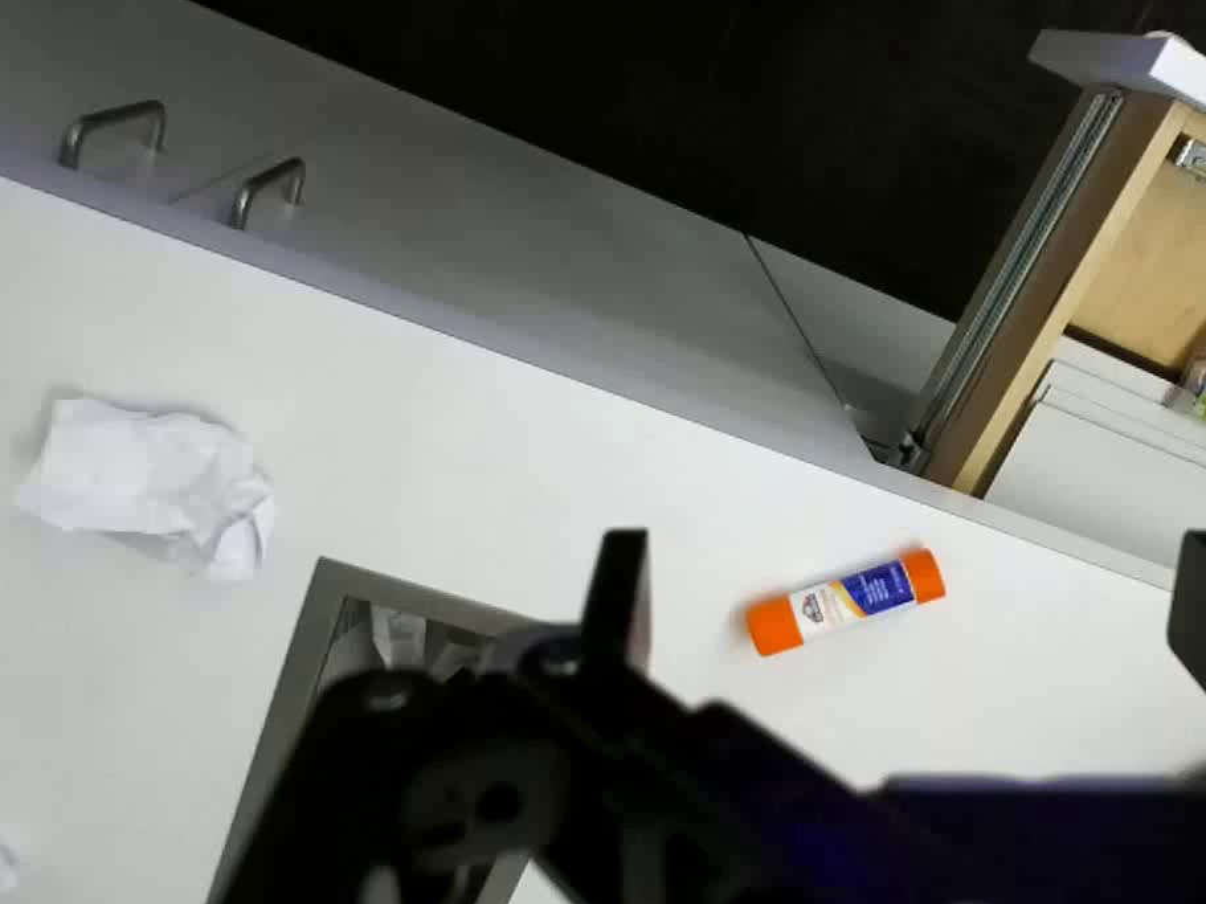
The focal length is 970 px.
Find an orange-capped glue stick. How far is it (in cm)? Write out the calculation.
Position in the image: (850, 602)
Opposite edges: (751, 633), (937, 570)
Size in the image = √((937 - 751)² + (633 - 570)²) = 196 px
True size ≈ 10.2 cm
Depth = focal length · true size / size in the image = 970 · 10.2 / 196 = 50.5 cm
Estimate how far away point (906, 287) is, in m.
1.330
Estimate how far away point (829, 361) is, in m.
0.803
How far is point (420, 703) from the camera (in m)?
0.106
